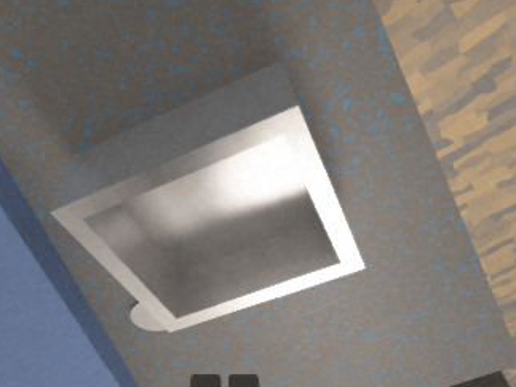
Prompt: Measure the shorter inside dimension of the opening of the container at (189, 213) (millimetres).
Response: 57

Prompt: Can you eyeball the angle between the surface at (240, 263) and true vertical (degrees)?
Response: 0

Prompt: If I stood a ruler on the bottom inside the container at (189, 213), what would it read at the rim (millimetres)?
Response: 22

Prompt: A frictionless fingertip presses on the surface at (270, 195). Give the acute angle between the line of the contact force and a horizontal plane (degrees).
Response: 90

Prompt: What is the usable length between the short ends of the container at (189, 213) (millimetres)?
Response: 63

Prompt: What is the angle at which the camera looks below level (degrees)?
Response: 49

